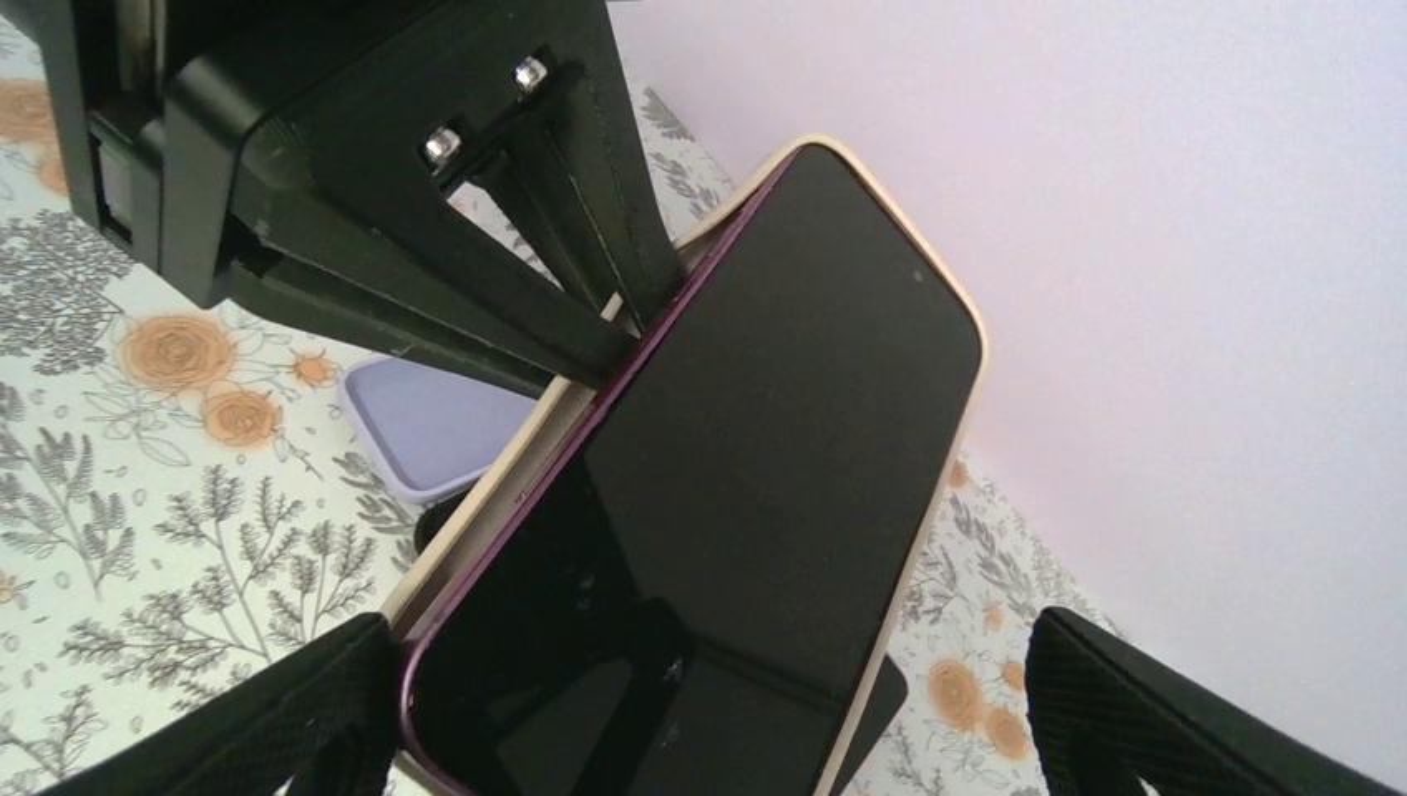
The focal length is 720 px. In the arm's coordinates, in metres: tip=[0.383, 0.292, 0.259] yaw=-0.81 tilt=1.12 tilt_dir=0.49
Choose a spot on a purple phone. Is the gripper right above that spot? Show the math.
Purple phone: pixel (642, 659)
Going straight down, the gripper lands at: (672, 683)
Gap right in the picture ≈ -0.006 m
Gap up in the picture ≈ 0.003 m
Picture right, in the arm's axes = (cos(yaw), sin(yaw)) = (cos(-0.81), sin(-0.81)) = (0.689, -0.724)
Picture up, in the arm's axes = (-sin(yaw), cos(yaw)) = (0.724, 0.689)
Move = gap right × picture right + gap up × picture up = -0.006 × (0.689, -0.724) + 0.003 × (0.724, 0.689) = (-0.002, 0.006) m
New position = tip + move = (0.383, 0.292) + (-0.002, 0.006) = (0.381, 0.298) m
Length of the move = √((-0.002)² + 0.006²) = 0.006 m
Lined up (within 0.02 m)? 0.006 < 0.02, so yes
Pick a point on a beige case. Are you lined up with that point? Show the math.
Beige case: pixel (481, 514)
Going straight down, the gripper lands at: (672, 683)
Gap right in the picture ≈ -0.032 m
Gap up in the picture ≈ 0.020 m
Picture right, in the arm's axes = (cos(yaw), sin(yaw)) = (cos(-0.81), sin(-0.81)) = (0.689, -0.724)
Picture up, in the arm's axes = (-sin(yaw), cos(yaw)) = (0.724, 0.689)
Move = gap right × picture right + gap up × picture up = -0.032 × (0.689, -0.724) + 0.020 × (0.724, 0.689) = (-0.008, 0.037) m
New position = tip + move = (0.383, 0.292) + (-0.008, 0.037) = (0.375, 0.329) m
Length of the move = √((-0.008)² + 0.037²) = 0.038 m
Lined up (within 0.02 m)? 0.038 ≥ 0.02, so no
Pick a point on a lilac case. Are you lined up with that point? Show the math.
Lilac case: pixel (437, 422)
Going straight down, the gripper lands at: (672, 683)
Gap right in the picture ≈ -0.035 m
Gap up in the picture ≈ 0.166 m
Picture right, in the arm's axes = (cos(yaw), sin(yaw)) = (cos(-0.81), sin(-0.81)) = (0.689, -0.724)
Picture up, in the arm's axes = (-sin(yaw), cos(yaw)) = (0.724, 0.689)
Move = gap right × picture right + gap up × picture up = -0.035 × (0.689, -0.724) + 0.166 × (0.724, 0.689) = (0.096, 0.140) m
New position = tip + move = (0.383, 0.292) + (0.096, 0.140) = (0.479, 0.432) m
Length of the move = √(0.096² + 0.140²) = 0.170 m
Lined up (within 0.02 m)? 0.170 ≥ 0.02, so no
